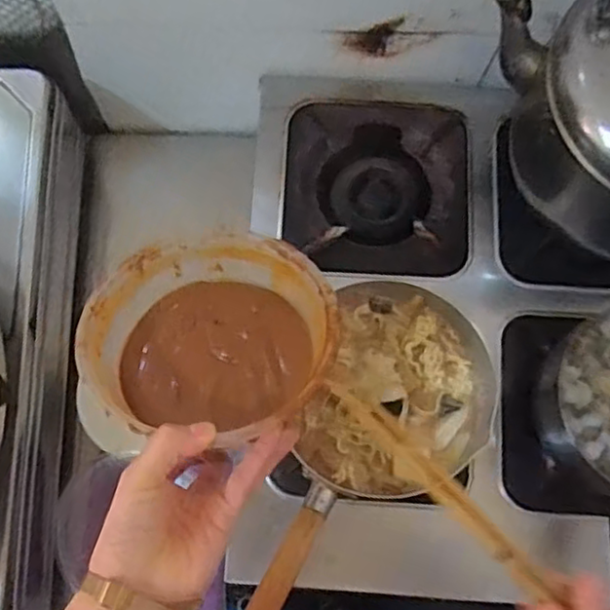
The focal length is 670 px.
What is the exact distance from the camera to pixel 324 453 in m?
0.548

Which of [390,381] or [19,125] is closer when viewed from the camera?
[390,381]

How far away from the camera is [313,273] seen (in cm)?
44.2

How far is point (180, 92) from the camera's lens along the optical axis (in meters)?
0.772

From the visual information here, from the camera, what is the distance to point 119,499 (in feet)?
1.125

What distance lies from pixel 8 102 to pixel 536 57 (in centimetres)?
49.4

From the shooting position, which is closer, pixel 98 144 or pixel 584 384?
pixel 584 384

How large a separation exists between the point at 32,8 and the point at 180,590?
55.3 cm

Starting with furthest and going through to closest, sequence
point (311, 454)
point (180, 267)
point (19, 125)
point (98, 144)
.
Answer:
point (98, 144), point (19, 125), point (311, 454), point (180, 267)

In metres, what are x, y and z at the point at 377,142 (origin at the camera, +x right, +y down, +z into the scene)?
(0.075, -0.168, 0.717)

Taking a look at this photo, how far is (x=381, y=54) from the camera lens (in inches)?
27.08

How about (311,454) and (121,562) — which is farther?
(311,454)

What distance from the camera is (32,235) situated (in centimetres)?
62.6

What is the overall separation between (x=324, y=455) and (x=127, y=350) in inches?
7.61

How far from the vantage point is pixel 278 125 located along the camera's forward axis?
699mm

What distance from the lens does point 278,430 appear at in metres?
0.401

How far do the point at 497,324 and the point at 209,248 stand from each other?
317mm

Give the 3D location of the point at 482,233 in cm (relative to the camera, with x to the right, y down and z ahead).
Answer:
(17.6, -7.0, 68.4)

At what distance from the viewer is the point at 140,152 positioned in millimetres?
801

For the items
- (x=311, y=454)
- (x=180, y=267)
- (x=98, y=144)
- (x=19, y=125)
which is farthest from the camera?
(x=98, y=144)

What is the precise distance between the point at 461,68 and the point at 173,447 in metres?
0.541

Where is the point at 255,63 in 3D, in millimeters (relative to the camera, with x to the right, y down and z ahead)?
(-57, -274, 782)

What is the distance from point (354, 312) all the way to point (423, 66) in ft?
0.975
